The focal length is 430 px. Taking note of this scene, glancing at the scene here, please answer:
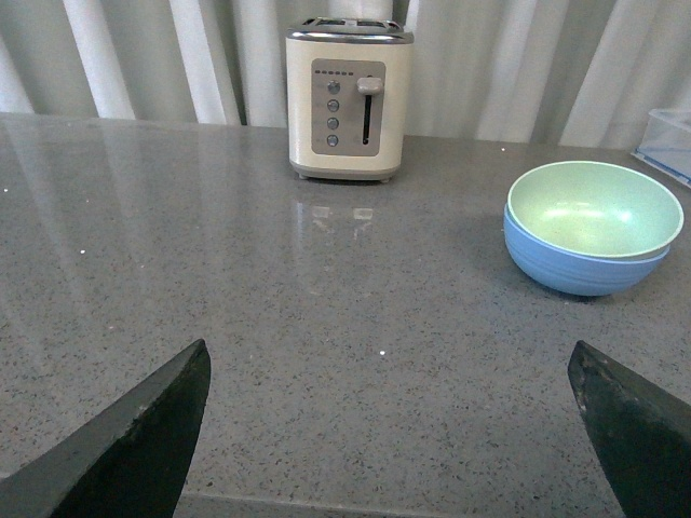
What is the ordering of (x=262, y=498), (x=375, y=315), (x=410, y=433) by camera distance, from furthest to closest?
1. (x=375, y=315)
2. (x=410, y=433)
3. (x=262, y=498)

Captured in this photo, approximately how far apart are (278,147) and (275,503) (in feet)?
1.92

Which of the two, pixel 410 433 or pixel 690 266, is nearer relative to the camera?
pixel 410 433

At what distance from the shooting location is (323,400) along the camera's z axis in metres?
0.27

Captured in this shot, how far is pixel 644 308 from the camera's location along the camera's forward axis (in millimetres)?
373

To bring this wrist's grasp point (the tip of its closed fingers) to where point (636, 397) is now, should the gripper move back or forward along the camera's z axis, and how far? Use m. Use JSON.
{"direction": "back", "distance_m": 0.023}

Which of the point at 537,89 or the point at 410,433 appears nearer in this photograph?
the point at 410,433

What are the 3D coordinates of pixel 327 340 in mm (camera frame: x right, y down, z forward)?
(-13, 56, 321)

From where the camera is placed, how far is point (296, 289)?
0.38 meters

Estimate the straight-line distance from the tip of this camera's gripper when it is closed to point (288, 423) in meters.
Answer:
0.17

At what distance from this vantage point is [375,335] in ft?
1.08

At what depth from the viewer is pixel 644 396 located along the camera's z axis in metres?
0.08

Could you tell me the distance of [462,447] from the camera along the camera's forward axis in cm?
24.7

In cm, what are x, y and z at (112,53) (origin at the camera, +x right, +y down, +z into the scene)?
(-40.1, -36.6, 73.6)

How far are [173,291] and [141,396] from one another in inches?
12.11

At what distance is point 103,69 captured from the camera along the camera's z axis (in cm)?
73.9

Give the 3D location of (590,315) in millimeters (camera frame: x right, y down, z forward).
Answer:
(206, 42, 360)

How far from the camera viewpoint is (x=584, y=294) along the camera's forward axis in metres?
0.37

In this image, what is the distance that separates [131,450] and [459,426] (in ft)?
0.74

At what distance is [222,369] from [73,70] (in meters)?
0.75

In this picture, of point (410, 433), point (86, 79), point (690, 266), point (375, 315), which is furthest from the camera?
point (86, 79)

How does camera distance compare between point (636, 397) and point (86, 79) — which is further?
point (86, 79)

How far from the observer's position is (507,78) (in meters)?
0.70

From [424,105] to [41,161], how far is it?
0.60m

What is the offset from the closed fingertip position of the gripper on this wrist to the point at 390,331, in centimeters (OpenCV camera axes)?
(2.6, 3.0, 23.1)

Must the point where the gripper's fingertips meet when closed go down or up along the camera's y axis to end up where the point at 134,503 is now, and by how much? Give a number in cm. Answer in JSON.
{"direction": "down", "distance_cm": 1.8}

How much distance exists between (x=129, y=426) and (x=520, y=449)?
238 millimetres
